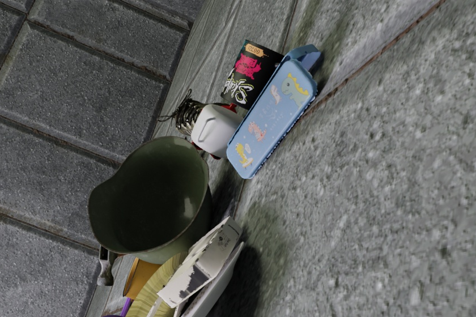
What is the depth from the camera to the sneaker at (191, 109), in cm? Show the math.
Edges: (157, 120), (235, 105)
Actual size across the line of sight ≈ 18.3 cm
Size in pixels = √((235 - 157)² + (120 - 105)²) = 79 px
Focal length ≈ 520 px
Depth = focal length × actual size / size in pixels = 520 × 18.3 / 79 = 120.5 cm
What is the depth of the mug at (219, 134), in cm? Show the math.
Edges: (227, 107), (208, 153)
Actual size across the line of sight ≈ 8.9 cm
Size in pixels = √((227 - 208)² + (153 - 107)²) = 50 px
Depth = focal length × actual size / size in pixels = 520 × 8.9 / 50 = 92.6 cm
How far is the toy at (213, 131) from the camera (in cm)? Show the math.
Edges: (228, 106), (209, 153)
Actual size across the line of sight ≈ 10.2 cm
Size in pixels = √((228 - 209)² + (153 - 106)²) = 51 px
Depth = focal length × actual size / size in pixels = 520 × 10.2 / 51 = 104.0 cm
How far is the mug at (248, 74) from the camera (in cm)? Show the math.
Edges: (265, 47), (237, 105)
Actual size across the line of sight ≈ 10.5 cm
Size in pixels = √((265 - 237)² + (105 - 47)²) = 64 px
Depth = focal length × actual size / size in pixels = 520 × 10.5 / 64 = 85.3 cm
